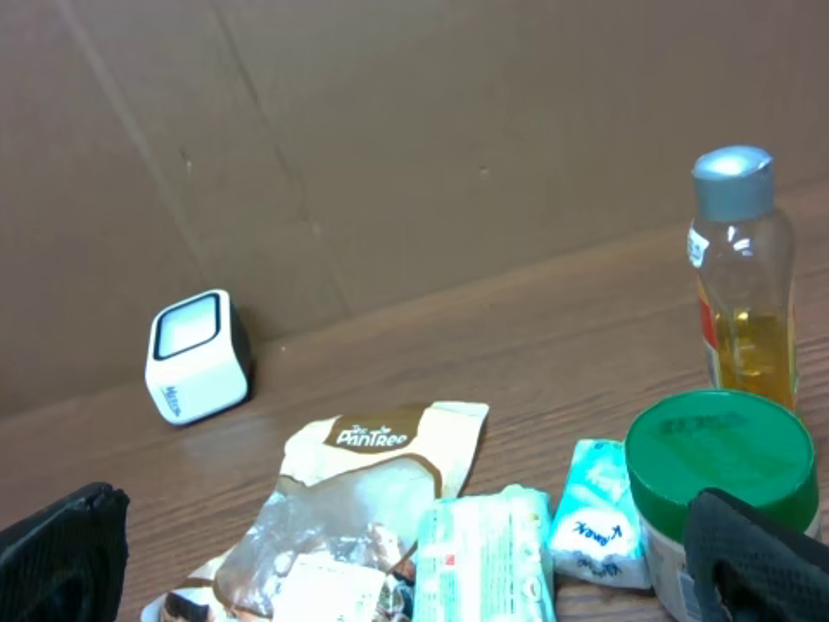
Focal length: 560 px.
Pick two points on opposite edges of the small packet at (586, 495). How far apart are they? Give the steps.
True size ≈ 7.6 cm
Edge pixels: (577, 442), (603, 583)
Size in pixels = √((603 − 577)² + (583 − 442)²) = 143 px
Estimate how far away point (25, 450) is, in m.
0.64
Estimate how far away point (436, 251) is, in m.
0.62
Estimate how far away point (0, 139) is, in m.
0.60
